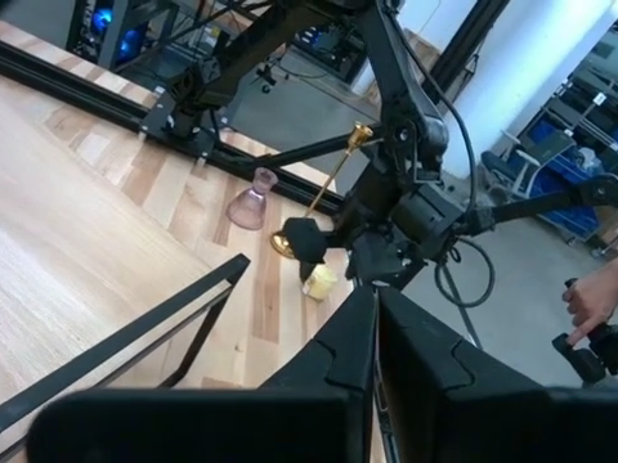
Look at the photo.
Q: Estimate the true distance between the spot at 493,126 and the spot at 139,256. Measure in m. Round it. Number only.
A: 3.98
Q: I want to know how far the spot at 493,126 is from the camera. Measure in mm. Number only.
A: 3732
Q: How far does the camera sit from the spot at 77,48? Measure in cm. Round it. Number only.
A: 241
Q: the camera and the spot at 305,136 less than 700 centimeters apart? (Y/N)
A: Y
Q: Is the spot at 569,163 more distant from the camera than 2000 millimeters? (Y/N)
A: Y
